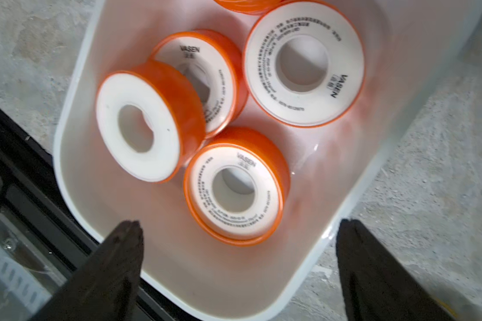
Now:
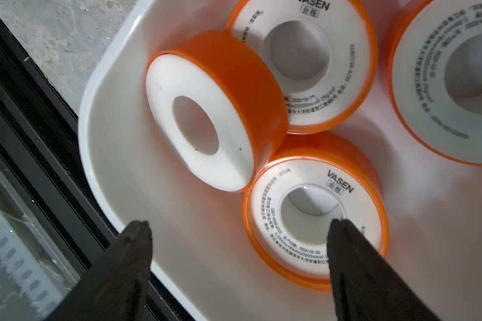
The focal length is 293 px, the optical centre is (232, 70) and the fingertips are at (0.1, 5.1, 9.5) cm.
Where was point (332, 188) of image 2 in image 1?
[242, 166]
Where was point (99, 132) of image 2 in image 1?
[68, 162]
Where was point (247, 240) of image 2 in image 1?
[193, 219]
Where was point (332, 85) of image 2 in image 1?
[216, 100]
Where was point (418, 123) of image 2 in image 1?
[273, 108]
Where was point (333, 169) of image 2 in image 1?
[240, 151]
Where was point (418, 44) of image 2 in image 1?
[255, 57]
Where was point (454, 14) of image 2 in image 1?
[268, 34]
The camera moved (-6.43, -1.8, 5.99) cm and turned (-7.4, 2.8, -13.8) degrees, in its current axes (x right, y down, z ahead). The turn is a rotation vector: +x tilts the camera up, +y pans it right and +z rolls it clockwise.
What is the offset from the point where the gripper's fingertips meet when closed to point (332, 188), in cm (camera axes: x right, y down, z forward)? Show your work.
Same point in image 1: (242, 166)
Lens distortion: small
With the camera's turn undone = (242, 166) rotated by (7.4, -2.8, 13.8) degrees = (210, 124)
Shift in x = 210 - 332 = -122 px
Pixels from centre = 210 - 232 = -22 px
Depth = (focal length * move right - pixels from centre * move ahead) / shift = (293 * (-6.43) - (-22) * 5.99) / (-122) = (-1883.99 - (-131.78)) / (-122) = -1752.21 / (-122) = 14.4 cm
Right of the camera ≈ 4.9 cm
Down from the camera ≈ 5.4 cm
Offset = (right, down, depth) - fingertips = (4.9, 5.4, 14.4) - (0.1, 5.1, 9.5) = (4.8, 0.3, 4.9) cm
Would the fingertips close on that exact spot? no
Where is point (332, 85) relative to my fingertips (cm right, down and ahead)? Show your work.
Same point in image 1: (216, 100)
Lens distortion: small
With the camera's turn undone = (216, 100) rotated by (7.4, -2.8, 13.8) degrees = (200, 56)
Shift in x = 200 - 332 = -132 px
Pixels from centre = 200 - 232 = -32 px
Depth = (focal length * move right - pixels from centre * move ahead) / shift = (293 * (-6.43) - (-32) * 5.99) / (-132) = (-1883.99 - (-191.68)) / (-132) = -1692.31 / (-132) = 12.8 cm
Right of the camera = (x - centre x) * depth / focal length = (332 - 232) * 12.8 / 293 = 4.4 cm
Down from the camera = (y - centre y) * depth / focal length = (85 - 70) * 12.8 / 293 = 0.7 cm
Offset = (right, down, depth) - fingertips = (4.4, 0.7, 12.8) - (0.1, 5.1, 9.5) = (4.3, -4.4, 3.3) cm
Would the fingertips close on that exact spot? no
